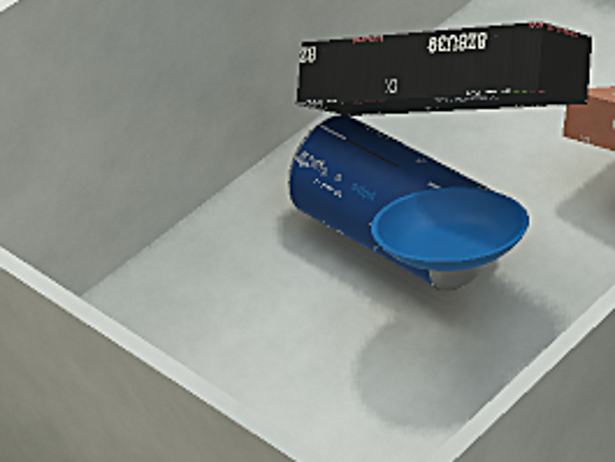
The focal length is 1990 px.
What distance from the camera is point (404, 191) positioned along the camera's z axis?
3.805ft

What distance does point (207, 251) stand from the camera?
1234mm

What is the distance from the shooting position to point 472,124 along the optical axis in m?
1.295

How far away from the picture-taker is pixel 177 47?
3.888 ft

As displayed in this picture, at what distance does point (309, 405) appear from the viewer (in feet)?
3.715

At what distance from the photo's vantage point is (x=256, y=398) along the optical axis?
44.92 inches

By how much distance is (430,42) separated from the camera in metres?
1.117

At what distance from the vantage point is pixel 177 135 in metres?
1.220

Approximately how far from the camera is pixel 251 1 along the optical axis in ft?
3.992
